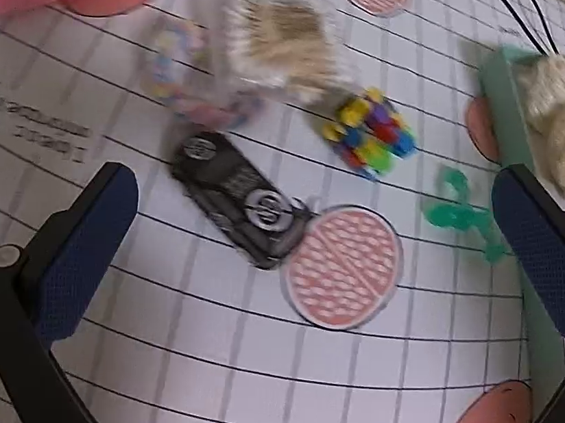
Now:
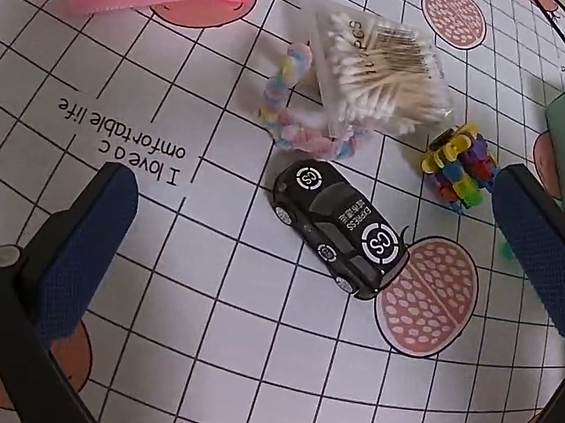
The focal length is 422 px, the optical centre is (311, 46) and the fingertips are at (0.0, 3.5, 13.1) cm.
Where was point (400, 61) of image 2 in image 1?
[294, 30]
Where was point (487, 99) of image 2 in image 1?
[408, 64]
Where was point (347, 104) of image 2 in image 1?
[236, 75]
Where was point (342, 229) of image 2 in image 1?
[229, 197]
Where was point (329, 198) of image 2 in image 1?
[215, 166]
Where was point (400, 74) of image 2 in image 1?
[294, 42]
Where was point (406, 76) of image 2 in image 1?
[302, 44]
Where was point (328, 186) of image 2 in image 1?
[216, 155]
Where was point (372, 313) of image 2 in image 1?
[278, 283]
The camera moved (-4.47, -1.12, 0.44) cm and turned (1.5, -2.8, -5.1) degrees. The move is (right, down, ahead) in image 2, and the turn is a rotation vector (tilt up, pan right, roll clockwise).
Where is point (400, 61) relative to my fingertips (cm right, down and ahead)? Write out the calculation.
Match in image 1: (294, 30)
Lens distortion: small
Without the rotation = (294, 30) rotated by (-1.5, 2.8, 5.1) degrees = (316, 41)
Shift in x = 316 - 400 = -84 px
Pixels from centre = 316 - 311 = 5 px
Depth = (focal length · move right - pixels from centre · move ahead) / shift = (422 · (-4.47) - 5 · 0.44) / (-84) = (-1886.34 - 2.2) / (-84) = -1888.54 / (-84) = 22.5 cm
Right of the camera = (x - centre x) · depth / focal length = (400 - 311) · 22.5 / 422 = 4.7 cm
Down from the camera = (y - centre y) · depth / focal length = (61 - 46) · 22.5 / 422 = 0.8 cm
From the fingertips = (right, down, depth) - fingertips = (4.7, 0.8, 22.5) - (0.0, 3.5, 13.1) = (4.7, -2.7, 9.4) cm
Would closing now pinch that exact spot? no
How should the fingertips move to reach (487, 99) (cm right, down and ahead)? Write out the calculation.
Match in image 1: (408, 64)
Lens distortion: too large to triangulate
Depth ≈ 28.0 cm
Right of the camera ≈ 12.5 cm
Down from the camera ≈ 3.8 cm
From the fingertips = (right, down, depth) - fingertips = (12.5, 3.8, 28.0) - (0.0, 3.5, 13.1) = (12.5, 0.3, 14.9) cm
Would closing now pinch that exact spot? no
